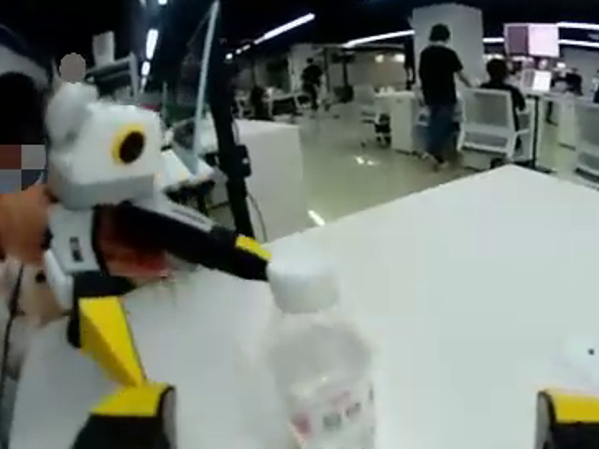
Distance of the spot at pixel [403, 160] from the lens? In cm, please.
381.9
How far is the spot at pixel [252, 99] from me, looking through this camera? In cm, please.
556.6
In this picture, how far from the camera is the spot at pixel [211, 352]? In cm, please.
35.7
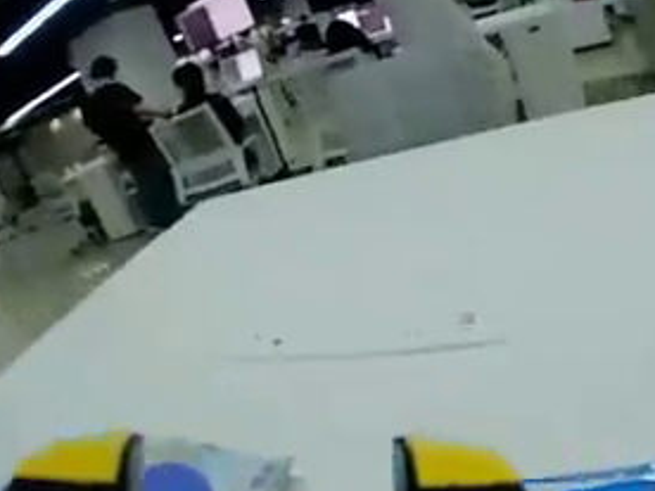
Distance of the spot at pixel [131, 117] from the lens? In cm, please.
336.5
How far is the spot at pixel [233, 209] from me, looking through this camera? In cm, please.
105.0
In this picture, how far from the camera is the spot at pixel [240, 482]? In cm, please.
33.1
